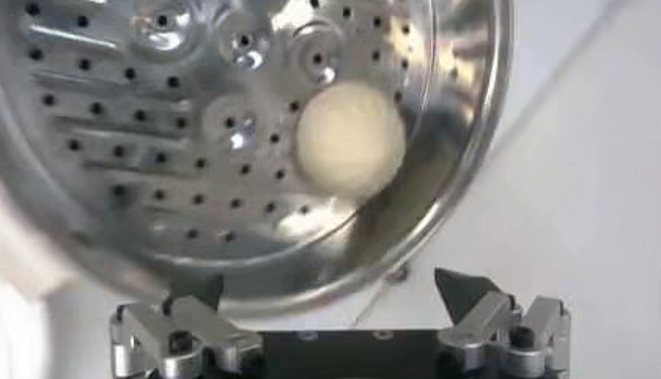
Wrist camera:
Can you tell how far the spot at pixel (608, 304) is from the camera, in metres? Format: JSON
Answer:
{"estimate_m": 0.409}
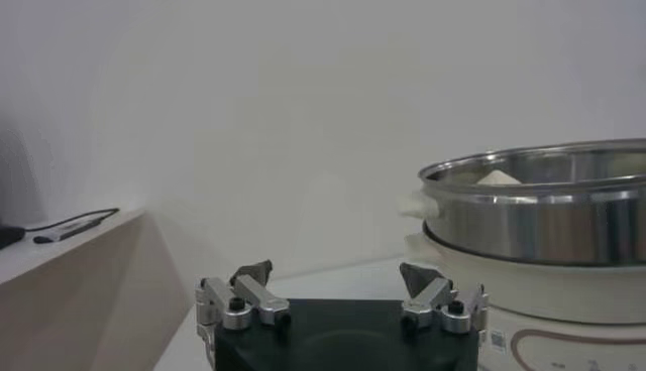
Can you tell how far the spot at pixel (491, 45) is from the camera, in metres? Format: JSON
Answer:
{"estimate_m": 0.655}
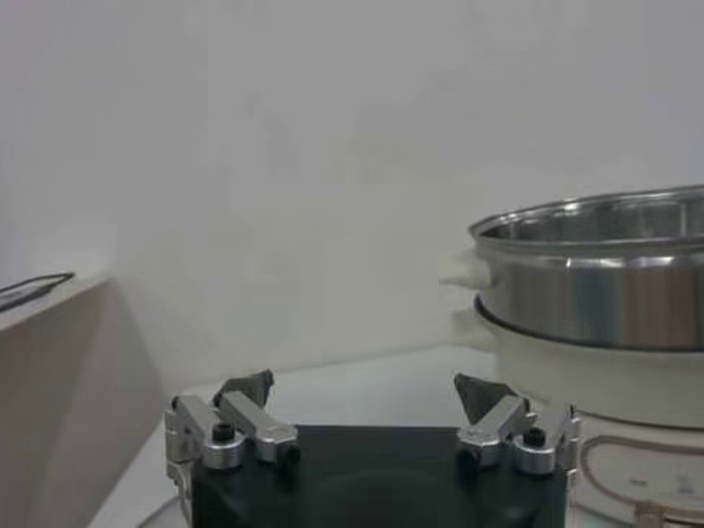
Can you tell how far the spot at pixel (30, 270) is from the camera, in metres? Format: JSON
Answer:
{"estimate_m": 0.714}
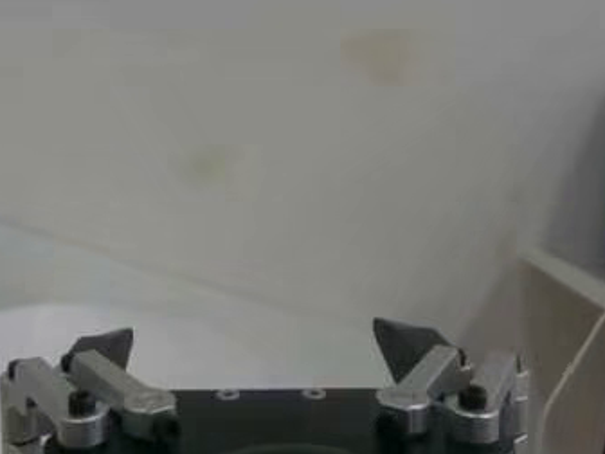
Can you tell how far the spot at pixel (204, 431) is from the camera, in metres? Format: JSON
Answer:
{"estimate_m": 0.150}
